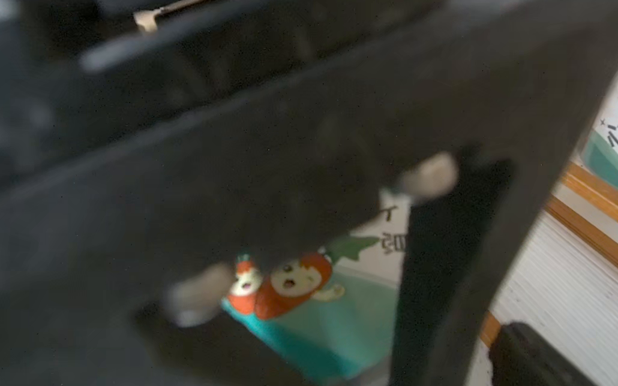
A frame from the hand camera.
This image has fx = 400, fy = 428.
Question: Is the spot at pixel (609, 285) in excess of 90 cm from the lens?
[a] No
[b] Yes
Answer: a

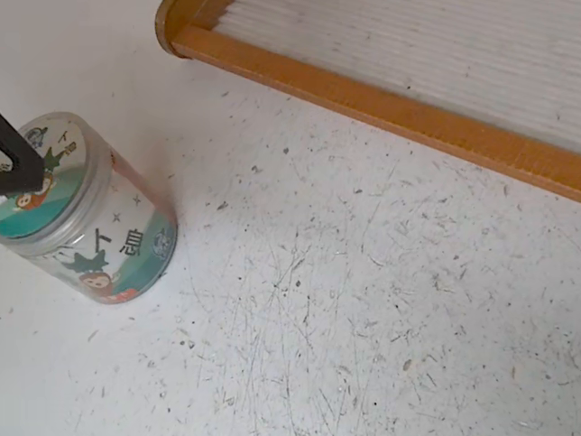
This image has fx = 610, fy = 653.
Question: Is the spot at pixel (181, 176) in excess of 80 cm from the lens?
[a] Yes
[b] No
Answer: b

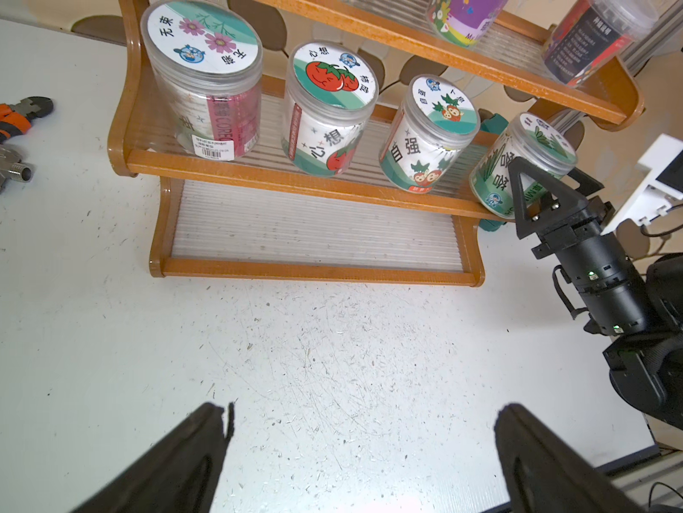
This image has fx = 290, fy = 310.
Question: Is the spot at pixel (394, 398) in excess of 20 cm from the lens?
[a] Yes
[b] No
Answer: a

